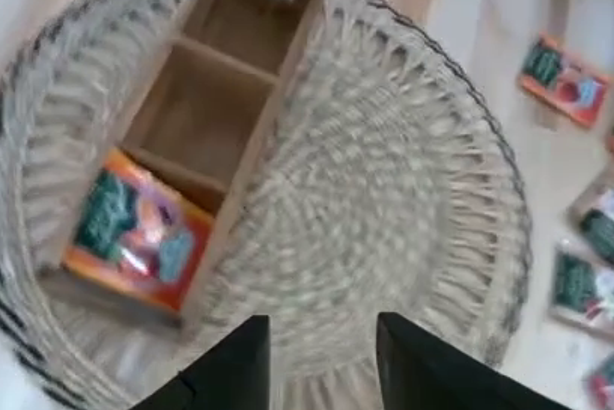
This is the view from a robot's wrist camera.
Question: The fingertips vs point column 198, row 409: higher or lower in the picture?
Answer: Higher

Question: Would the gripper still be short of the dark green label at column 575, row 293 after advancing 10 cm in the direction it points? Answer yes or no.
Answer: Yes

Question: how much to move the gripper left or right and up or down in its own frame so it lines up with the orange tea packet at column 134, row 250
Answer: Left by 8.8 cm, then down by 3.1 cm

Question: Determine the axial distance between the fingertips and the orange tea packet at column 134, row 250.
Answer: 14.3 cm

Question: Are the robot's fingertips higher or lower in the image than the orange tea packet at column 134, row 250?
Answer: Lower

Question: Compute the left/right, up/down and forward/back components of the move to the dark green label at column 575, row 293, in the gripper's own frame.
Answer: Right by 20.8 cm, then down by 9.7 cm, then forward by 23.5 cm

